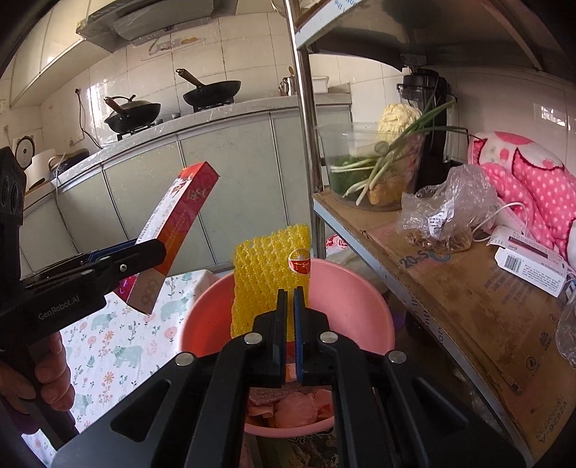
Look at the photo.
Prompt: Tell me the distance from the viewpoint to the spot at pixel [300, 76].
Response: Its depth is about 389 mm.

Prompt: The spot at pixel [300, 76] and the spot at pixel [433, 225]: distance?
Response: It's about 400 mm.

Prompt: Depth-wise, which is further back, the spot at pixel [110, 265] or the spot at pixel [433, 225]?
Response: Probably the spot at pixel [433, 225].

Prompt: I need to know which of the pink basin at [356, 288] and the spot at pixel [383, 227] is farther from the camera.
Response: The spot at pixel [383, 227].

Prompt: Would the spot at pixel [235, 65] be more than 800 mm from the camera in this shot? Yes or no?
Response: Yes

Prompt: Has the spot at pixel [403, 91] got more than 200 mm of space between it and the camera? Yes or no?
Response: Yes

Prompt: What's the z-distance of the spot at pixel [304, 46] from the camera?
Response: Estimated at 335 mm.

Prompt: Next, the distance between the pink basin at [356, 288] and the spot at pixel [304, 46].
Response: roughly 470 mm

